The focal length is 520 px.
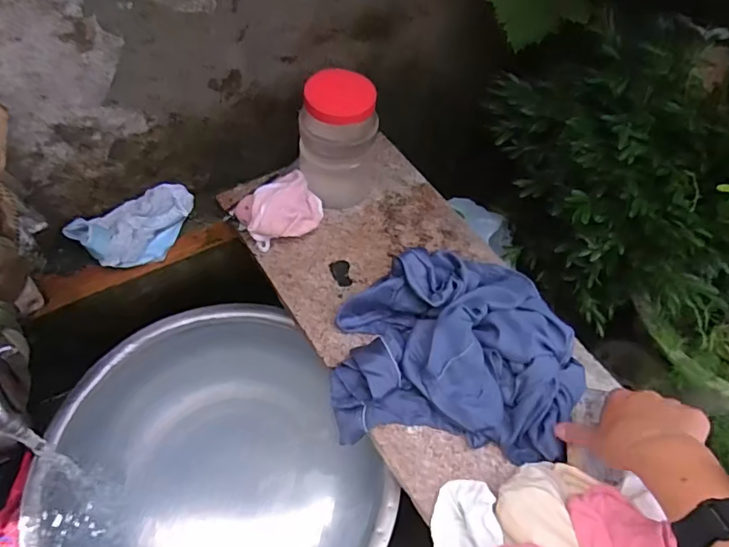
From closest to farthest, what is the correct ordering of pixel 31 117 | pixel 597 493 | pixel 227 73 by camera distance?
1. pixel 597 493
2. pixel 31 117
3. pixel 227 73

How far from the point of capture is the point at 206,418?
29.58 inches

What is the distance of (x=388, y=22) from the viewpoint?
0.692 meters

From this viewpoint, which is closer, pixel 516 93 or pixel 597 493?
pixel 597 493

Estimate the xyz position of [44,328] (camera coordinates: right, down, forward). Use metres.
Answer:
(-0.409, 0.070, 0.666)

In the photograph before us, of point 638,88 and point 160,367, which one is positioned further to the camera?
point 160,367

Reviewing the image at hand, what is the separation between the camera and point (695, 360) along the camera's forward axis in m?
0.767

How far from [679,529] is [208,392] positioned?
604mm

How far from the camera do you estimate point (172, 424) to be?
0.736m

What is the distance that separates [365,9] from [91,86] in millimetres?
340

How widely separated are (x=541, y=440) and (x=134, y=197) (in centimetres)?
59.3

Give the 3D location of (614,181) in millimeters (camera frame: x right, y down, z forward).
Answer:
(310, -114, 647)

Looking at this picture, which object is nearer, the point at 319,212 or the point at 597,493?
the point at 597,493

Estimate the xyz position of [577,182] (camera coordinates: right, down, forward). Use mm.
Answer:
(279, -119, 683)

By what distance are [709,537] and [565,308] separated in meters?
0.550

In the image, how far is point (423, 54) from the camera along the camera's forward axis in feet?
2.566

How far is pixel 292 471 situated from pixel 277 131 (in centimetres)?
49.2

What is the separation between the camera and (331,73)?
0.632 meters

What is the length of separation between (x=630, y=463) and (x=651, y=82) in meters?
0.424

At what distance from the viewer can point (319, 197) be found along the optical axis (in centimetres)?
75.2

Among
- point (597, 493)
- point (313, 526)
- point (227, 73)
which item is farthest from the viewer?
point (313, 526)

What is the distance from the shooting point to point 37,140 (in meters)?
0.583

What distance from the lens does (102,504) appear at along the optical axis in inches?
24.61
